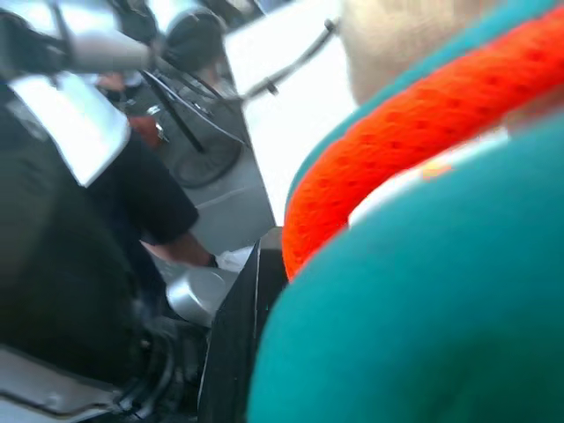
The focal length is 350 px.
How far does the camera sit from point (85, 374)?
0.753 feet

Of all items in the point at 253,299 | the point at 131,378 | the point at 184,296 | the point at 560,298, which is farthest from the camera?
the point at 184,296

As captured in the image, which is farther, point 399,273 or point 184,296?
point 184,296

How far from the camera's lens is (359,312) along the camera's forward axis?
0.170 feet

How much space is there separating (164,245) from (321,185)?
903 mm

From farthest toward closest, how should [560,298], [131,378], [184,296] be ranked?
[184,296]
[131,378]
[560,298]

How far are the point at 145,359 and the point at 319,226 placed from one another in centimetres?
31.9

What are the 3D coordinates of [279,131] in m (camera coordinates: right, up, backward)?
(0.003, 0.102, -0.445)

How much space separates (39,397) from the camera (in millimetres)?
201

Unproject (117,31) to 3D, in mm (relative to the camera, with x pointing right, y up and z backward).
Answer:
(-155, 175, -332)

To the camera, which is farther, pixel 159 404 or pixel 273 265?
pixel 159 404

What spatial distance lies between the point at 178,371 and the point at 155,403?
34 millimetres

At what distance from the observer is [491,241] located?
1.89 inches

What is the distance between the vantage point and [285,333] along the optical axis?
57 millimetres

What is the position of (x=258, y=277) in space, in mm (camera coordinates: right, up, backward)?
(-4, -13, -70)

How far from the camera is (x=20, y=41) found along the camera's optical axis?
0.276 m

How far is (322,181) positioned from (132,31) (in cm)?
36.4

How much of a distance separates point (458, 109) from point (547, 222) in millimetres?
21

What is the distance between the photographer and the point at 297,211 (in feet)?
0.212

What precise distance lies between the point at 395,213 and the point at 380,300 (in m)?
0.014

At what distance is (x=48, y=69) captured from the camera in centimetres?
30.1

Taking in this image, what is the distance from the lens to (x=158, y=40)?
355 mm

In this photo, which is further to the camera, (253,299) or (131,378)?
(131,378)
